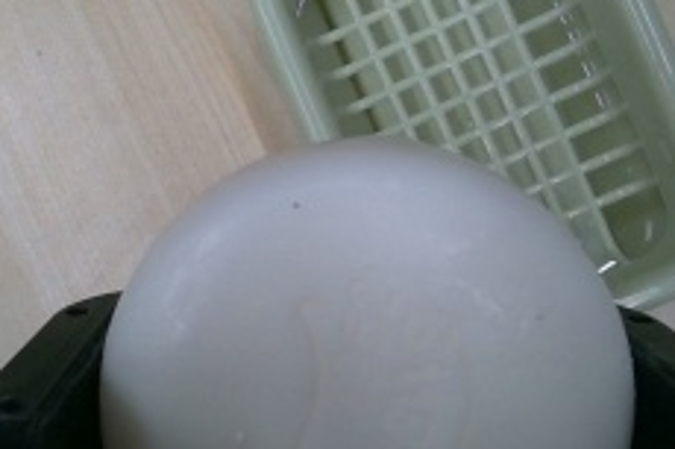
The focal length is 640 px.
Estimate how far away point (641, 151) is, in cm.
16.2
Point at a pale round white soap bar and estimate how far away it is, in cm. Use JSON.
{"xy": [368, 385], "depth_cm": 6.7}
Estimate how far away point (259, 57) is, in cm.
18.7
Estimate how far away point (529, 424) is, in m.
0.068
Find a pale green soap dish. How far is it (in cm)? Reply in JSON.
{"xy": [465, 42], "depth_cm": 16.7}
